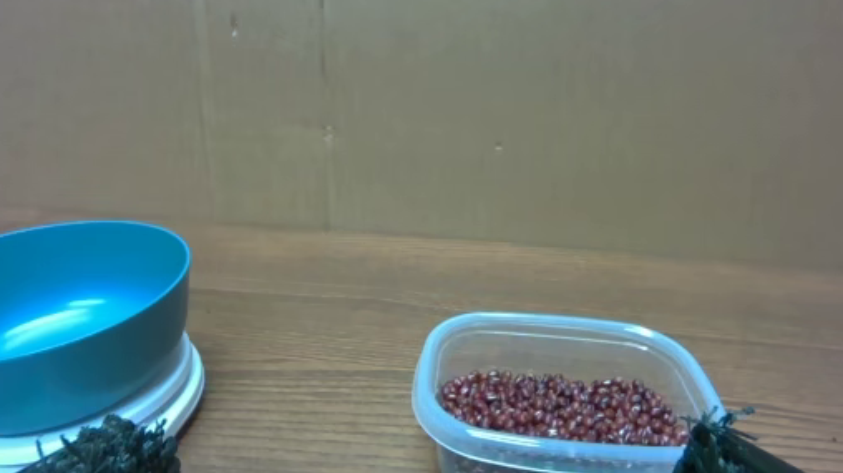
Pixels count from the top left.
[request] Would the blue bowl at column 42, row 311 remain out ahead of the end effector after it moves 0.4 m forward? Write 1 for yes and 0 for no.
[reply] 0
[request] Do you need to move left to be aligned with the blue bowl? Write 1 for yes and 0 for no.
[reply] 1
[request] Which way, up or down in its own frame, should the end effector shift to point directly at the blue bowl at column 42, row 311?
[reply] down
